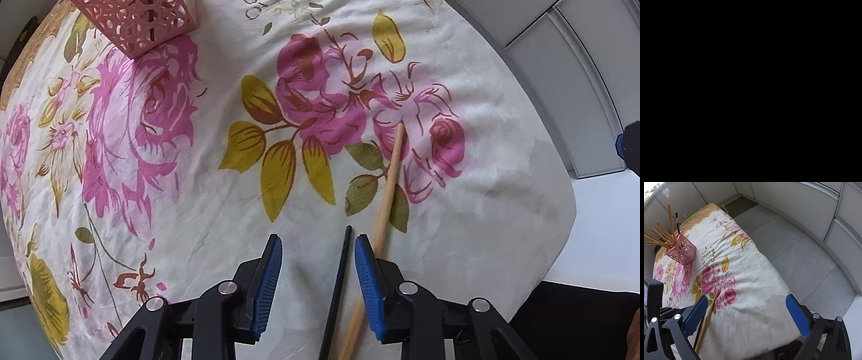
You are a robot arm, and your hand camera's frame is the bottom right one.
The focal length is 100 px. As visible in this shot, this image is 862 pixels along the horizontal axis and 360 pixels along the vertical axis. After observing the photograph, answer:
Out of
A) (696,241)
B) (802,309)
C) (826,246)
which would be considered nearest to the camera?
(802,309)

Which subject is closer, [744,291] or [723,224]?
[744,291]

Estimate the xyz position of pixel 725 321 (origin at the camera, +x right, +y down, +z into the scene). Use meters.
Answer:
(-0.062, 0.118, 0.199)

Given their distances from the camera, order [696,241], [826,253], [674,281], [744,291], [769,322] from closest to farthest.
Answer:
1. [769,322]
2. [744,291]
3. [674,281]
4. [696,241]
5. [826,253]

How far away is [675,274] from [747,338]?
372 millimetres

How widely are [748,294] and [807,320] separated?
0.157 metres

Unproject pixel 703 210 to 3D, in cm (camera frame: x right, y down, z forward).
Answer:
(-29.8, -37.3, 45.5)

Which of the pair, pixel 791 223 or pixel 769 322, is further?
pixel 791 223

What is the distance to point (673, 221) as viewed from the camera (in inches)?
28.04

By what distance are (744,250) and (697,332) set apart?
27.0 centimetres

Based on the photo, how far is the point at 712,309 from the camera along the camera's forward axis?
21.8 centimetres

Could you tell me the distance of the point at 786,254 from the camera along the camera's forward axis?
57.2 centimetres

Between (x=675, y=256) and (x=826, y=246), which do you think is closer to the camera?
(x=675, y=256)

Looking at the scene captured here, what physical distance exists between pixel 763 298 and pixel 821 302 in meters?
0.438

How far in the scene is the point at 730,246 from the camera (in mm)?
280

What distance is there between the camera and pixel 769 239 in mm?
646

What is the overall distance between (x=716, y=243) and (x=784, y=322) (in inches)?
12.01

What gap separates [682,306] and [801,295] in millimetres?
548

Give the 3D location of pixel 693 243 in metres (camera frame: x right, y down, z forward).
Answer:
(-0.255, -0.116, 0.351)

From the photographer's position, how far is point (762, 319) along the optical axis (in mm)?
182

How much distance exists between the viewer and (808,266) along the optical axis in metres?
0.511

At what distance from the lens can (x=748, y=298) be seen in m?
0.208

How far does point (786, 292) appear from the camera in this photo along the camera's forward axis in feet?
0.627
